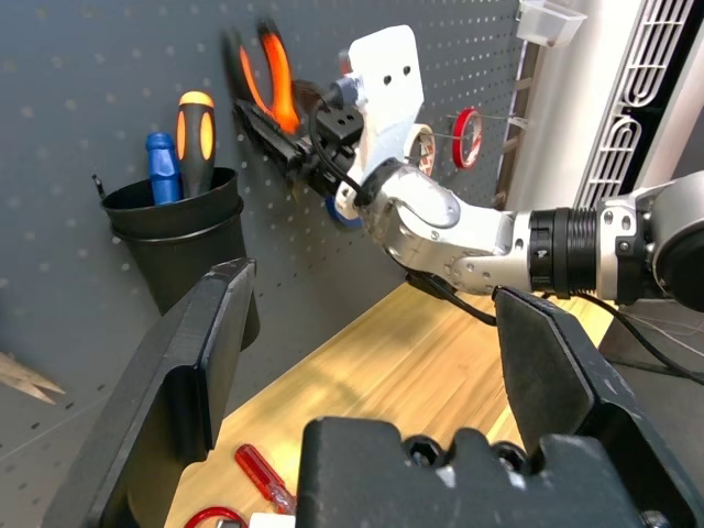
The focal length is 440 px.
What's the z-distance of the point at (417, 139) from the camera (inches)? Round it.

23 inches.

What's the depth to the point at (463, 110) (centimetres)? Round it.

61 centimetres.

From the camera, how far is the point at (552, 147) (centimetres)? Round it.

99 centimetres.

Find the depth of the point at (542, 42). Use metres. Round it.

0.68 metres.

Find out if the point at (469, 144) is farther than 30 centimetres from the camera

Yes.

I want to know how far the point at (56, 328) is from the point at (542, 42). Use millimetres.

750 millimetres.

